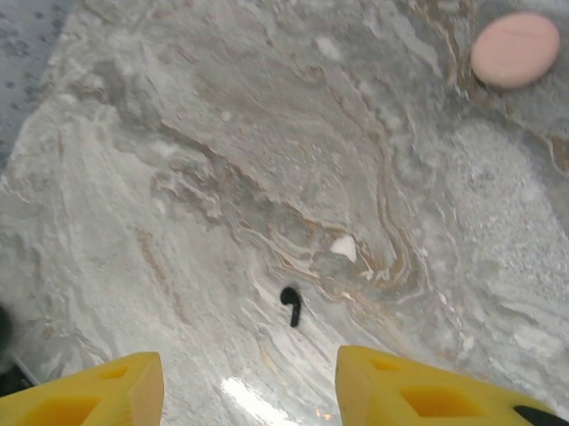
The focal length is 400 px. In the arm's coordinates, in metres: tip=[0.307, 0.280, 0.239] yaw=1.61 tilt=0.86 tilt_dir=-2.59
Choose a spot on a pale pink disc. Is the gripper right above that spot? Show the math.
Pale pink disc: at (515, 50)
Where the gripper would land: (407, 339)
Error right in the image ≈ 0.094 m
Error up in the image ≈ 0.182 m
Image right, in the arm's axes = (cos(yaw), sin(yaw)) = (cos(1.61), sin(1.61)) = (-0.039, 0.999)
Image up, in the arm's axes = (-sin(yaw), cos(yaw)) = (-0.999, -0.039)
Move = error right × image right + error up × image up = 0.094 × (-0.039, 0.999) + 0.182 × (-0.999, -0.039) = (-0.185, 0.087) m
Target = tip + move = (0.307, 0.280) + (-0.185, 0.087) = (0.122, 0.367) m
Length of the move = √((-0.185)² + 0.087²) = 0.204 m
Lined up (within 0.02 m)? 0.204 ≥ 0.02, so no
